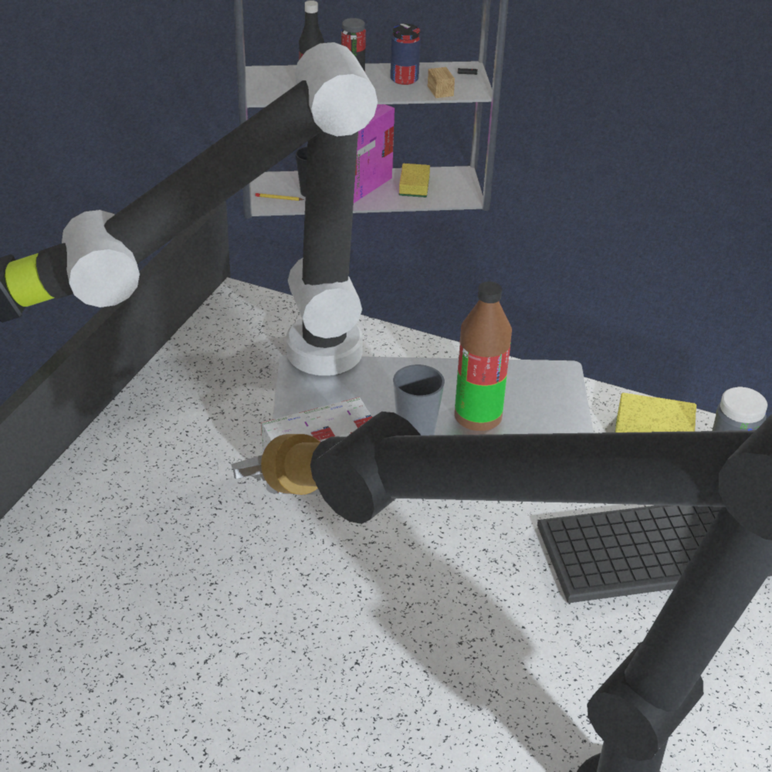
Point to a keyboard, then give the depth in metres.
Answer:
(624,549), 1.606 metres

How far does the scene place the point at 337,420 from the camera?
169.0 cm

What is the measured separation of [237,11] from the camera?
118.12 inches

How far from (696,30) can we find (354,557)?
3188 mm

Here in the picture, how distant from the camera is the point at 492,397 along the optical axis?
5.769ft

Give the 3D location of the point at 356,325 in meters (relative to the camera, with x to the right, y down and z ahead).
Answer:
(-0.043, -0.087, 1.910)

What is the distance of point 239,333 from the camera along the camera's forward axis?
1.95m

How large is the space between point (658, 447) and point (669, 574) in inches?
22.99

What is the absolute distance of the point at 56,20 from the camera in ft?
13.85

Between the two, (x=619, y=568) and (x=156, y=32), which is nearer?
(x=619, y=568)

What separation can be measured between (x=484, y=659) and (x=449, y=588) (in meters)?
0.11

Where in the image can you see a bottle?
(483,362)

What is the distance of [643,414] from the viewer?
1.76 meters

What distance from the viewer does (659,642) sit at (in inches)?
44.82

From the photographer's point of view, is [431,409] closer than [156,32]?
Yes

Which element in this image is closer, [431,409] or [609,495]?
[609,495]

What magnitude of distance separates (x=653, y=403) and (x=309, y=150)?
0.57 m

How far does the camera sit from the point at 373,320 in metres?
1.98

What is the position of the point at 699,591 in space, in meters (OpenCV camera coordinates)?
(0.254, 0.167, 1.073)
